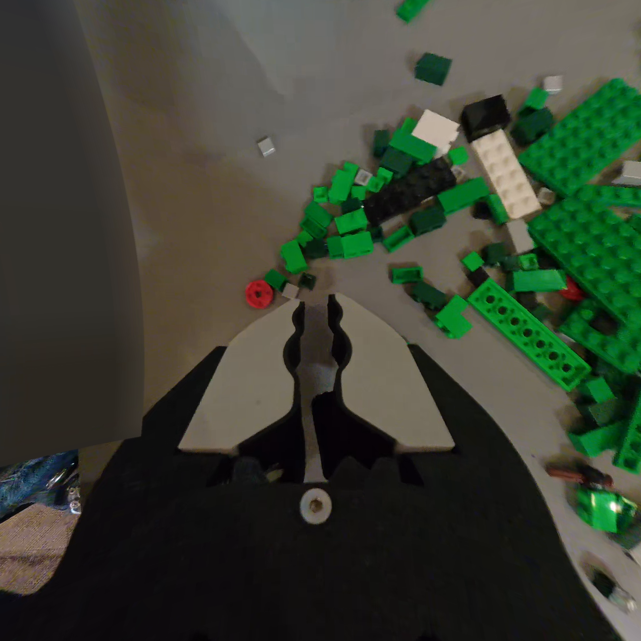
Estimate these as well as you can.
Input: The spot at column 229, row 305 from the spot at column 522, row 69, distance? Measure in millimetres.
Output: 211 mm.
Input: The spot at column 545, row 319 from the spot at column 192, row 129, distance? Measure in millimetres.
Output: 231 mm.
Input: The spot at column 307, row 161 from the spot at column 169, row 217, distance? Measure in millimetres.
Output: 92 mm.
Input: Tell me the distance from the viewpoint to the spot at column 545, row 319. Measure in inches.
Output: 5.4 in.
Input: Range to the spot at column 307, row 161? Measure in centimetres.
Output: 16.0 cm.
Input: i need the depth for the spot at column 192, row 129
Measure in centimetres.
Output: 16.9 cm.
